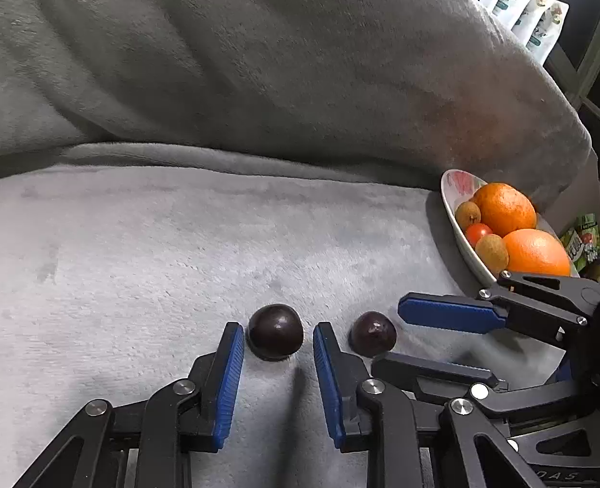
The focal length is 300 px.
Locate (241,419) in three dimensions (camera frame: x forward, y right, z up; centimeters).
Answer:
(10.4, -2.3, -7.2)

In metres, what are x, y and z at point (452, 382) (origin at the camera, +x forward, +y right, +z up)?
(0.097, 0.061, -0.054)

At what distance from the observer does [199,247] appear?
15.0 centimetres

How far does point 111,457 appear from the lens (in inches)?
1.88

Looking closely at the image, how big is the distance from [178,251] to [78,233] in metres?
0.060

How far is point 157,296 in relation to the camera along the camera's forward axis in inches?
4.93

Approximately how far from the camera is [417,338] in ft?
0.519

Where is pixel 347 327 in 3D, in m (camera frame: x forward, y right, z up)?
(0.149, 0.025, -0.043)

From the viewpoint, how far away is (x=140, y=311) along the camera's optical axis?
0.386 feet

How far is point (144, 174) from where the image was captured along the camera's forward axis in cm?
17.1

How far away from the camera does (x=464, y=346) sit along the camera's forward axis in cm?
16.5

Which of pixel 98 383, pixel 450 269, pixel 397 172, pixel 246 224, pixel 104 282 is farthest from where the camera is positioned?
pixel 397 172

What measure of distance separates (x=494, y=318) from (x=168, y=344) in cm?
15.7

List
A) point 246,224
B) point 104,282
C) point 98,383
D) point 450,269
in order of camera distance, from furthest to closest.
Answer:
point 450,269 > point 246,224 > point 104,282 > point 98,383

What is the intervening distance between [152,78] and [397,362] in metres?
0.194

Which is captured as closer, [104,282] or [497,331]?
[104,282]

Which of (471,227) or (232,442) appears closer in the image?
(232,442)

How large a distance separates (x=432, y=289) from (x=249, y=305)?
0.413ft

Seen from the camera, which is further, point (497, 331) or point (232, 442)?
point (497, 331)

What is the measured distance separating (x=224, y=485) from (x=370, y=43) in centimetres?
23.6

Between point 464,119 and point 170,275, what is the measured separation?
251 mm

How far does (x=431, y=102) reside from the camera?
188 millimetres

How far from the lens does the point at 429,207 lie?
0.254 meters
